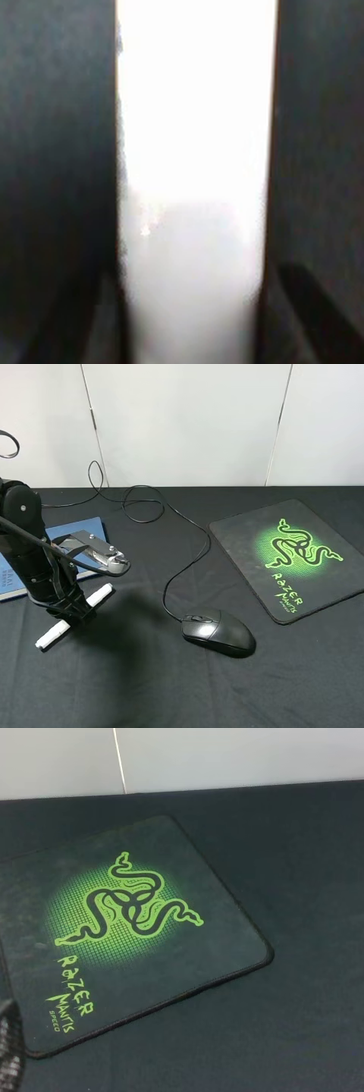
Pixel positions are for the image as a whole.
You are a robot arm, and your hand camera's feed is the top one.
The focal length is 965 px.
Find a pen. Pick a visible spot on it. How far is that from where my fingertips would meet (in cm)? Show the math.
Where the fingertips would meet: at (175, 341), depth ≈ 12.4 cm
Pen: at (197, 37), depth ≈ 9.8 cm
Forward = object depth - fingertip depth = 9.8 - 12.4 = -2.6 cm
Right of the fingertips ≈ 0.1 cm
Down from the fingertips ≈ -3.7 cm
Straight-line distance = sqrt(forward^2 + right^2 + down^2) = sqrt((-2.6)^2 + 0.1^2 + (-3.7)^2) = 4.5 cm
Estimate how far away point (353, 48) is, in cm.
11.1
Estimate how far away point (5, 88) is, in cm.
11.0
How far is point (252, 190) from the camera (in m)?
0.105
